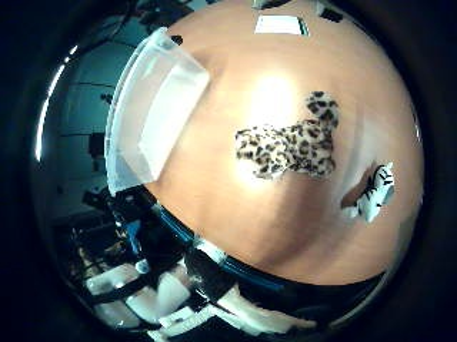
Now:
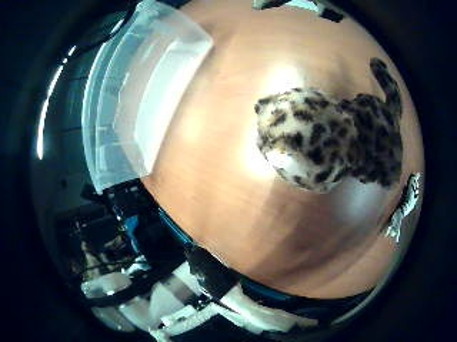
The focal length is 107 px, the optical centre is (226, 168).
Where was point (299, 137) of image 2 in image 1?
[251, 153]
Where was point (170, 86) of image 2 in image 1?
[175, 109]
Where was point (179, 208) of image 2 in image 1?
[183, 207]
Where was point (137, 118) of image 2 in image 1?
[143, 132]
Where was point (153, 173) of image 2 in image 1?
[159, 179]
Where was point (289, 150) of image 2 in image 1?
[246, 159]
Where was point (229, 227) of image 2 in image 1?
[223, 216]
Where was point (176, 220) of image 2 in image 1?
[180, 217]
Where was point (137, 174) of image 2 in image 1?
[144, 180]
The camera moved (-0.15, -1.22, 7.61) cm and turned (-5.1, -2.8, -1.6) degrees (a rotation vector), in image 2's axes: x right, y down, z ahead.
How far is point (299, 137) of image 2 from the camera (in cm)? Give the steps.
Match in image 1: (251, 153)
Lens distortion: too large to triangulate
Depth by eye ≈ 4.9 cm
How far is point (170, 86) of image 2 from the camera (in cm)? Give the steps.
Match in image 1: (175, 109)
Lens distortion: too large to triangulate
Depth by eye ≈ 20.1 cm
